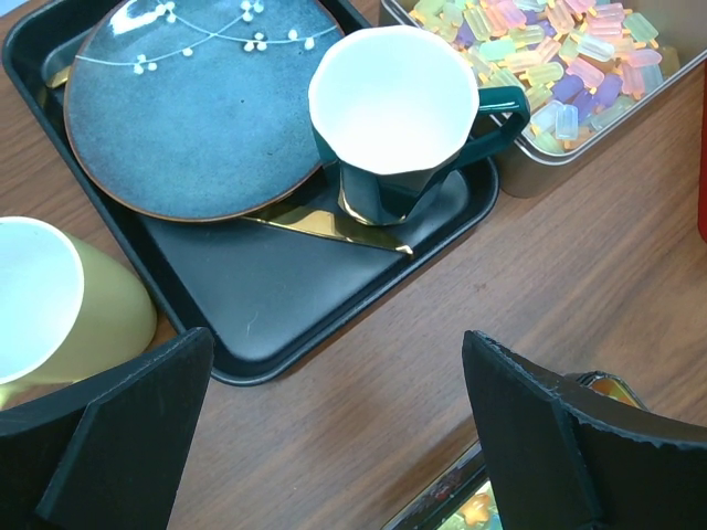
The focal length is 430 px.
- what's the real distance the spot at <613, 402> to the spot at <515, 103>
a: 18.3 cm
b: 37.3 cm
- a
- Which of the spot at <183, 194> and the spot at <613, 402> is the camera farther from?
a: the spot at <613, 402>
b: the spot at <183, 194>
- b
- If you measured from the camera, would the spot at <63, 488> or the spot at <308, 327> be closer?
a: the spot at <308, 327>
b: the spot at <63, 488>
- b
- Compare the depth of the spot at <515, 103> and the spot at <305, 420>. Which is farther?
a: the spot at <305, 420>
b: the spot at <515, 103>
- a
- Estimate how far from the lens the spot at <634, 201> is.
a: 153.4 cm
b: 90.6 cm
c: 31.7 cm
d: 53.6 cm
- c
